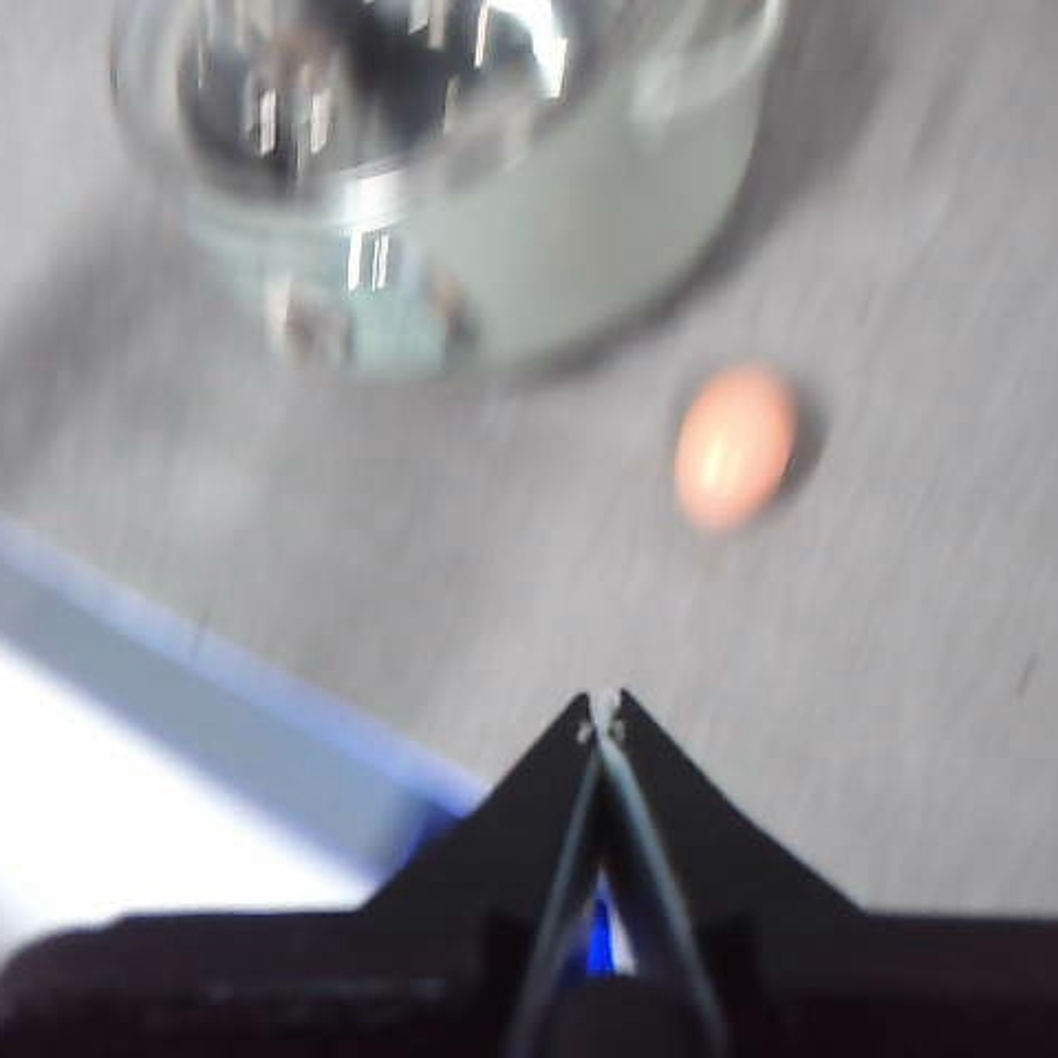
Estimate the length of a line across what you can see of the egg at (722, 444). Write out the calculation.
Physical span ~ 4.2 cm
Opposite edges: (682, 431), (787, 466)
Span in pixels = sqrt((787 - 682)**2 + (466 - 431)**2) = 111 px
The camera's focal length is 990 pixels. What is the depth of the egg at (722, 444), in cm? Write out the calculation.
Distance from the camera = focal length * physical span / span in pixels = 990 * 4.2 / 111 = 37.5 cm
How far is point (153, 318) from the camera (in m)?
0.540
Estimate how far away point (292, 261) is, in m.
0.359
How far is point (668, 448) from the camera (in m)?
0.420
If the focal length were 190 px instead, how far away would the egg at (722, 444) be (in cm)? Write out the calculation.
Distance from the camera = focal length * physical span / span in pixels = 190 * 4.2 / 111 = 7.2 cm
